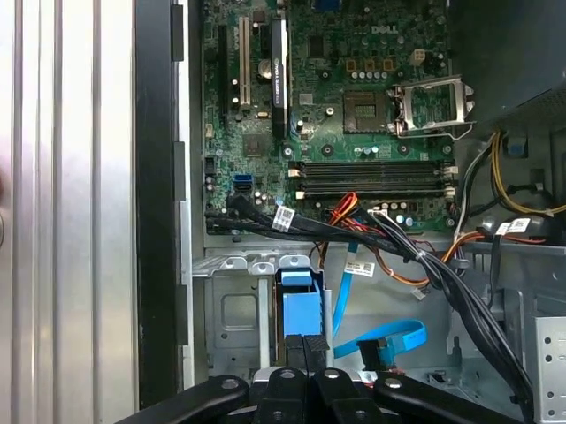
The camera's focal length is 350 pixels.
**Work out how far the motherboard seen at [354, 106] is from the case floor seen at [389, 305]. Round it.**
20 centimeters

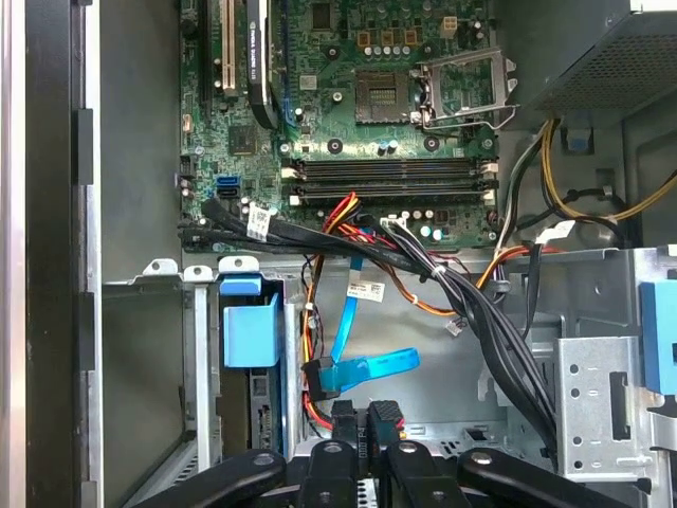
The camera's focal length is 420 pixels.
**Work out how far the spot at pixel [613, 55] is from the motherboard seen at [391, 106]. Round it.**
15 centimeters

